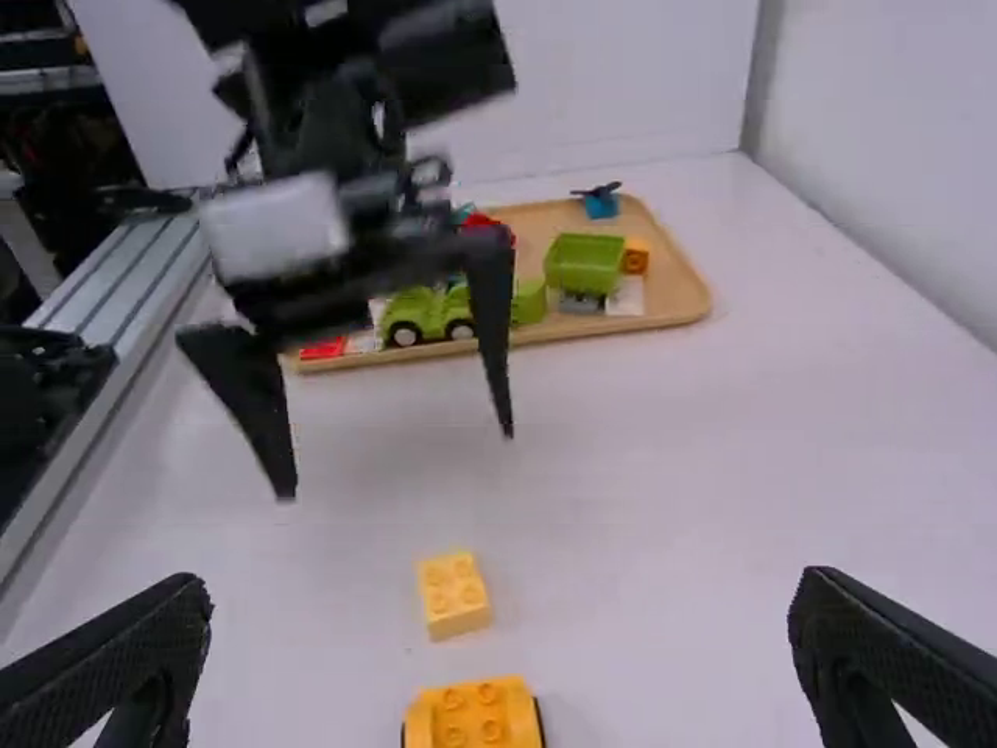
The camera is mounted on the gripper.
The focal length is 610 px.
Is the sign of range_to(the green car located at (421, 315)) minus range_to(the pale yellow plastic block located at (452, 585)) positive or negative?
Positive
Would a leftward sideways sweep of the gripper, in the camera's view, be the direction that could clip the green car?
Yes
